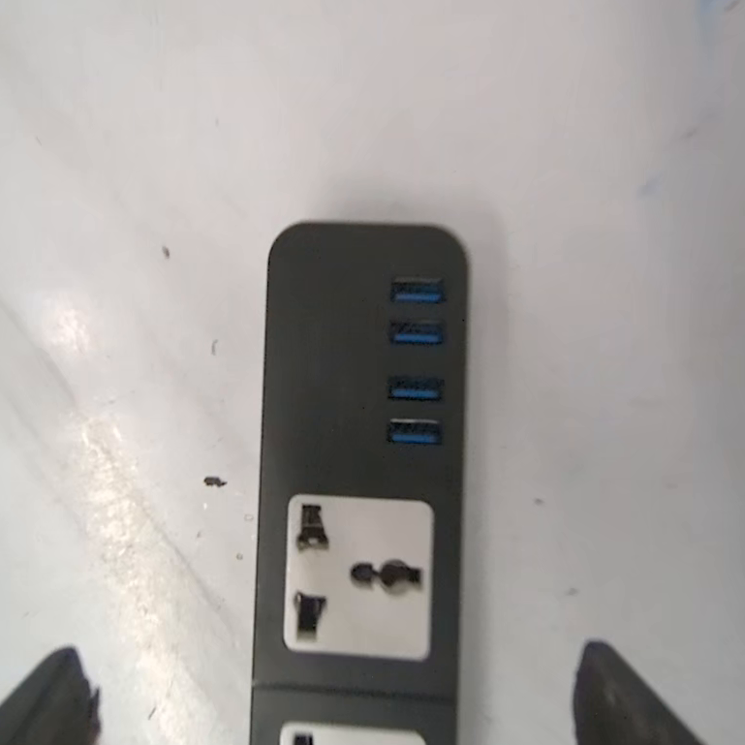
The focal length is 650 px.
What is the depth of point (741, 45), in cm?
17.1
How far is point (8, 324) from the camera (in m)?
0.18
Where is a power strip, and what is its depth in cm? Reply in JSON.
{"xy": [357, 358], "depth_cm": 15.4}
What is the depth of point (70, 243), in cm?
18.0
